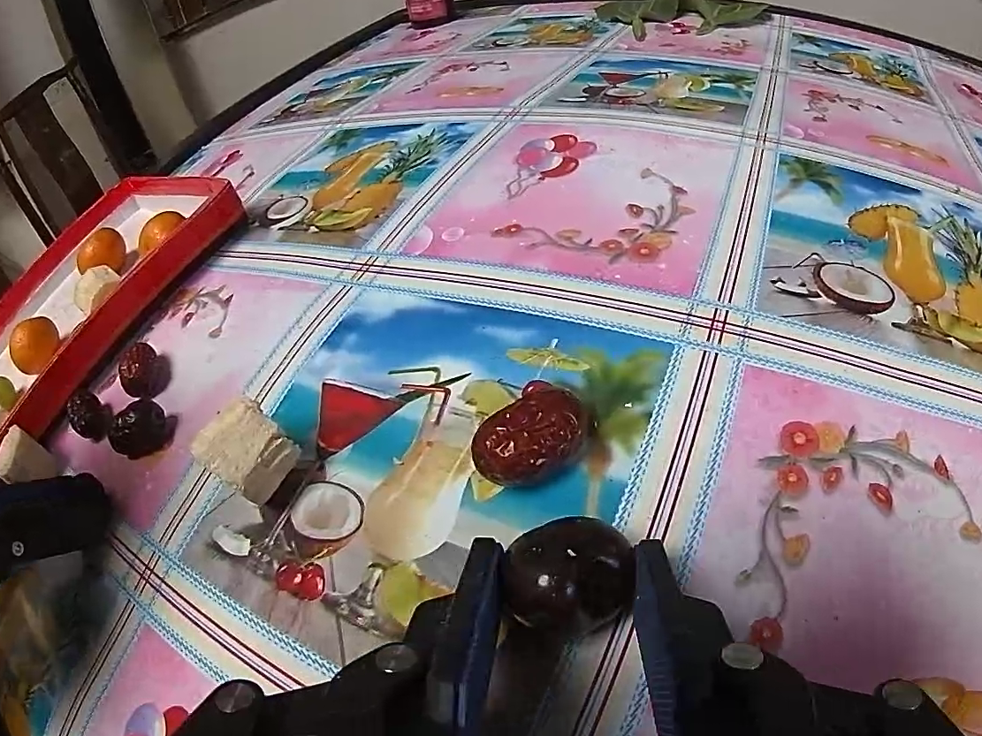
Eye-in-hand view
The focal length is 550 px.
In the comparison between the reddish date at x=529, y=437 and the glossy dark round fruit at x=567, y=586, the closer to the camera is the glossy dark round fruit.
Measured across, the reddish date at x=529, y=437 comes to 2.3 cm.
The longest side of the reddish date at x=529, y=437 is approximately 3.2 cm.
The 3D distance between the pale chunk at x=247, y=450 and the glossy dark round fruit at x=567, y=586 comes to 9.5 cm.
